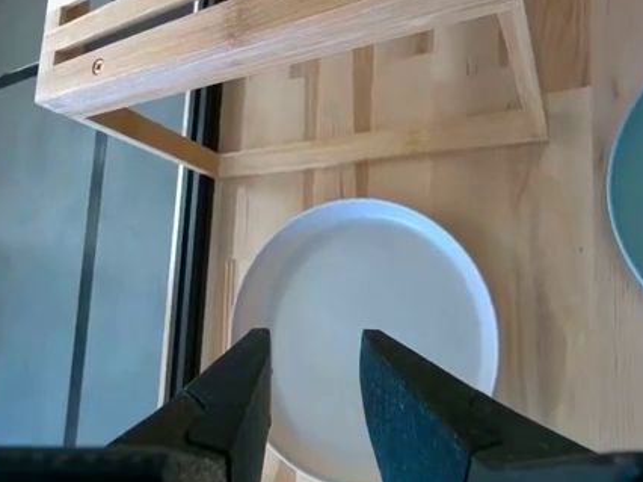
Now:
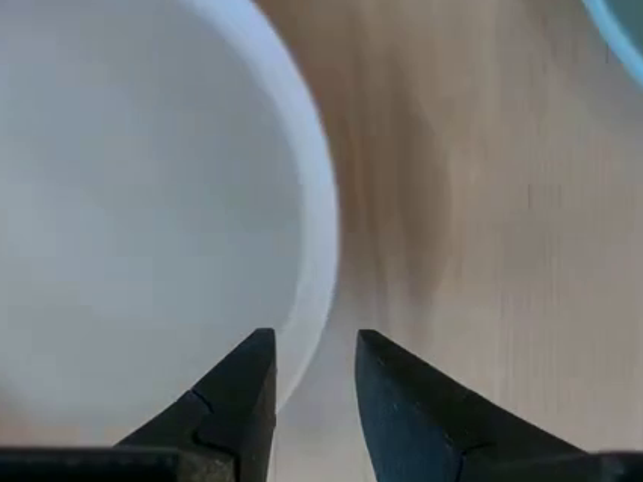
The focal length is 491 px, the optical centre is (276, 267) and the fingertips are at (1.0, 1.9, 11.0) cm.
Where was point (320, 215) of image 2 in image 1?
[488, 343]
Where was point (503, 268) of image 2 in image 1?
[600, 402]
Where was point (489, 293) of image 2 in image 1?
[592, 418]
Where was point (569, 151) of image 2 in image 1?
[640, 341]
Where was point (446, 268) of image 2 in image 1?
[563, 397]
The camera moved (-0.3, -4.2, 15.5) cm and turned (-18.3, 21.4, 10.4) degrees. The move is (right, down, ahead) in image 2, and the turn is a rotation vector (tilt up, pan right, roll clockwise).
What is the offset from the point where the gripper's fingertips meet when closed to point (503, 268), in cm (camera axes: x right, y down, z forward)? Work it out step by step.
In image 1: (600, 402)
Lens distortion: small
Without the rotation = (600, 402) rotated by (18.3, -21.4, -10.4) degrees = (379, 198)
Shift in x = 379 − 503 = -124 px
Pixels from centre = 379 − 276 = 103 px
Depth = (focal length × move right − pixels from centre × move ahead) / shift = (491 × (-0.3) − 103 × 15.5) / (-124) = (-147.3 − 1596.5) / (-124) = -1743.8 / (-124) = 14.1 cm
Right of the camera = (x − centre x) × depth / focal length = (503 − 276) × 14.1 / 491 = 6.5 cm
Down from the camera = (y − centre y) × depth / focal length = (268 − 267) × 14.1 / 491 = 0.0 cm
Offset = (right, down, depth) − fingertips = (6.5, 0.0, 14.1) − (1.0, 1.9, 11.0) = (5.5, -1.9, 3.1) cm
If I closed now, would that point be between the fingertips? no
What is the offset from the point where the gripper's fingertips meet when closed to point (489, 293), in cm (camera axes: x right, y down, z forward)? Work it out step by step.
In image 1: (592, 418)
Lens distortion: small
Without the rotation = (592, 418) rotated by (18.3, -21.4, -10.4) degrees = (374, 212)
Shift in x = 374 − 489 = -115 px
Pixels from centre = 374 − 276 = 98 px
Depth = (focal length × move right − pixels from centre × move ahead) / shift = (491 × (-0.3) − 98 × 15.5) / (-115) = (-147.3 − 1519) / (-115) = -1666.3 / (-115) = 14.5 cm
Right of the camera = (x − centre x) × depth / focal length = (489 − 276) × 14.5 / 491 = 6.3 cm
Down from the camera = (y − centre y) × depth / focal length = (293 − 267) × 14.5 / 491 = 0.8 cm
Offset = (right, down, depth) − fingertips = (6.3, 0.8, 14.5) − (1.0, 1.9, 11.0) = (5.3, -1.1, 3.5) cm
If I closed now, would that point be between the fingertips? no
